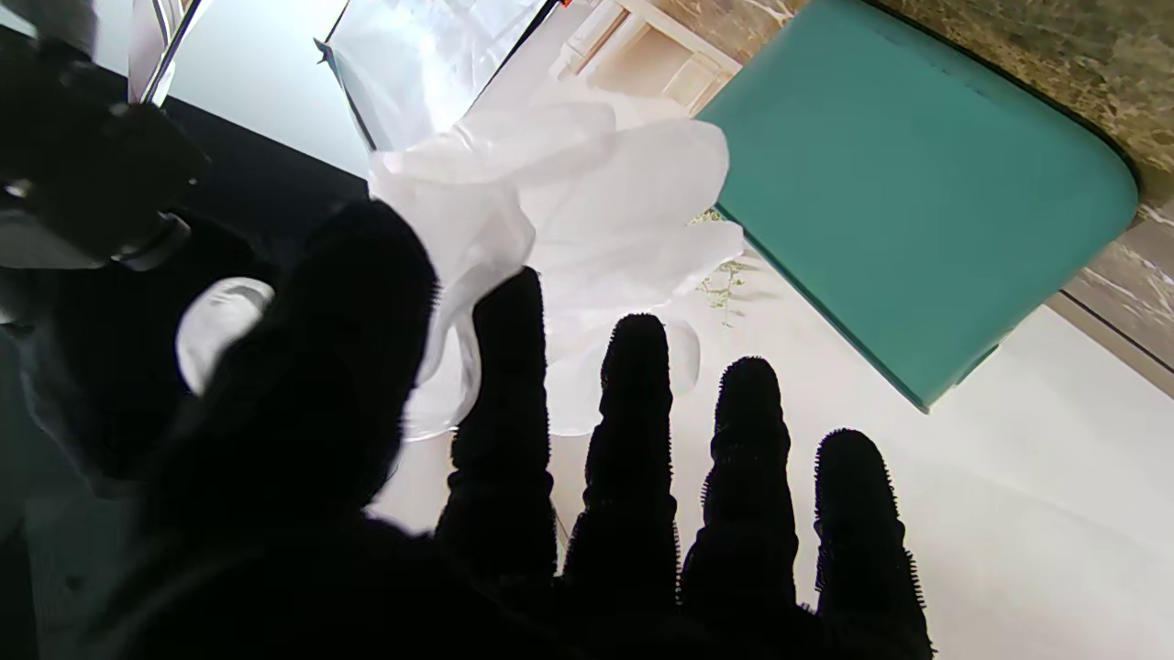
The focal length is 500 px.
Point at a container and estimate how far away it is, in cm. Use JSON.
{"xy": [917, 202], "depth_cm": 26.6}
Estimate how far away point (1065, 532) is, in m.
0.448
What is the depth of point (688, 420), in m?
0.698
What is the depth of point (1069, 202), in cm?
23.7
